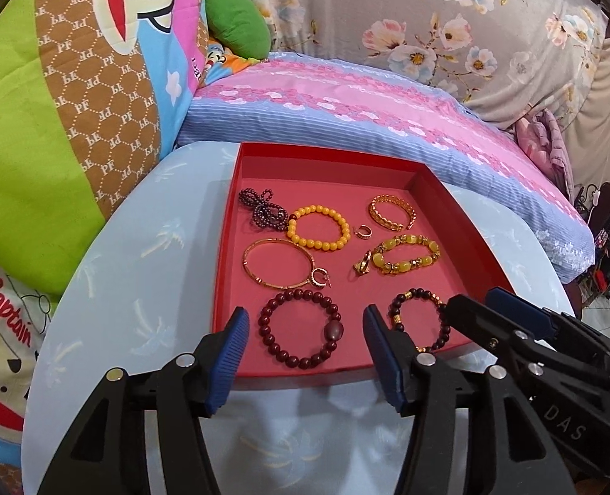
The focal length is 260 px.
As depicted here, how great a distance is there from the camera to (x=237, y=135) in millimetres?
398

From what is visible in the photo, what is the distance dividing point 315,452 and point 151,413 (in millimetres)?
109

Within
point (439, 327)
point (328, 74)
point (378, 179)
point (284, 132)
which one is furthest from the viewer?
point (328, 74)

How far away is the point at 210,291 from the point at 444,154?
44.5 centimetres

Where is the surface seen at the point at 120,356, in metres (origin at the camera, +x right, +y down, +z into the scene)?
(-0.134, 0.080, 0.137)

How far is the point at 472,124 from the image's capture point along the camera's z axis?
771 millimetres

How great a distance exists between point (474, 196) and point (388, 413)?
1.298ft

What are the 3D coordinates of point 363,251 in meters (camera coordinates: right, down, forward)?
(0.057, 0.004, 0.246)

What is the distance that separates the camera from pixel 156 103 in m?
0.257

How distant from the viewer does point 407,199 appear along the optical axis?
322 millimetres

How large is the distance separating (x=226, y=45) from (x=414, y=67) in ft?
2.664

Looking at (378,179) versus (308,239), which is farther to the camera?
(378,179)

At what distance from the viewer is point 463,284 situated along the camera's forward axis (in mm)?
233

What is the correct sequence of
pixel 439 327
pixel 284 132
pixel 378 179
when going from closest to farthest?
pixel 439 327, pixel 378 179, pixel 284 132

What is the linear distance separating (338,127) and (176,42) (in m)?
0.318

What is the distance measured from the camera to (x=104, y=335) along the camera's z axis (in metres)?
0.143

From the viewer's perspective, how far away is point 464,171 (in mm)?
408

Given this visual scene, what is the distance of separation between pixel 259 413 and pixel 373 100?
0.670 m

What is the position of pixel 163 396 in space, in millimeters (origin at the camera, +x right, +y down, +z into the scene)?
(-41, 44, 57)

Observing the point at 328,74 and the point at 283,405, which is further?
the point at 328,74

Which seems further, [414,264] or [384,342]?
[414,264]

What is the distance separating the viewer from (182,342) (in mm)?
158

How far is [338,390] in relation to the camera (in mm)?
155
